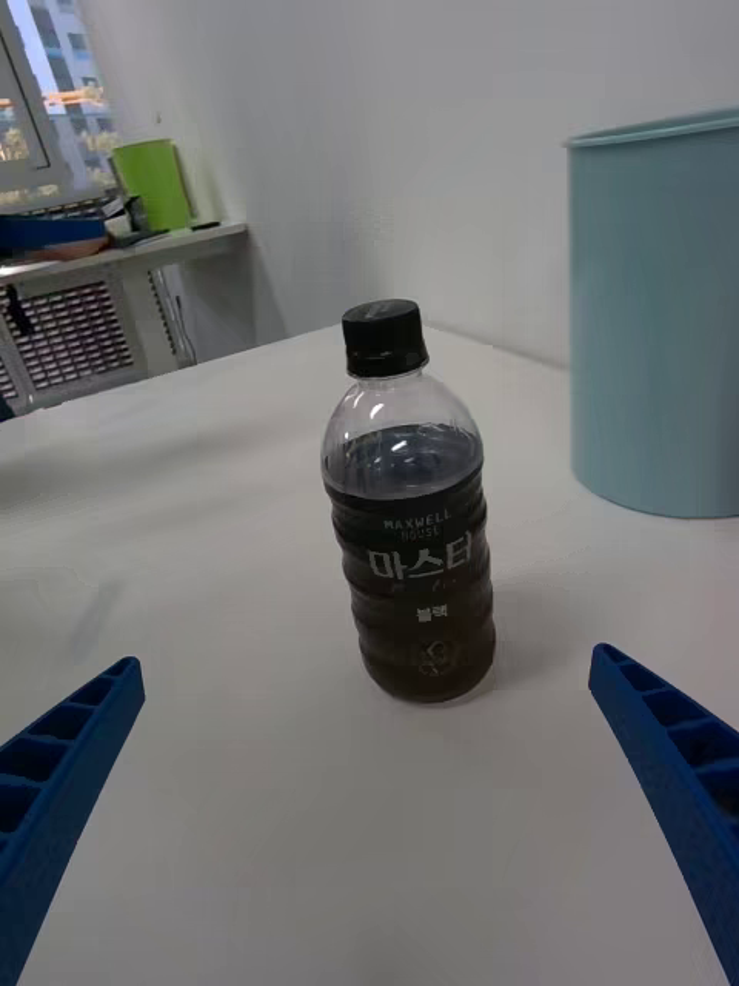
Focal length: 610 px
Q: If you moved each item into the custom-cut foam slot meant for the other, which would refuse to go in, the black cap seen at 393,336 or the bottle seen at 401,470?
A: The bottle.
Q: If the left arm grips the black cap seen at 393,336 across its width and the right arm grips the bottle seen at 401,470 the same way, which arm's gripper is open wider, left arm or right arm?
A: Right arm.
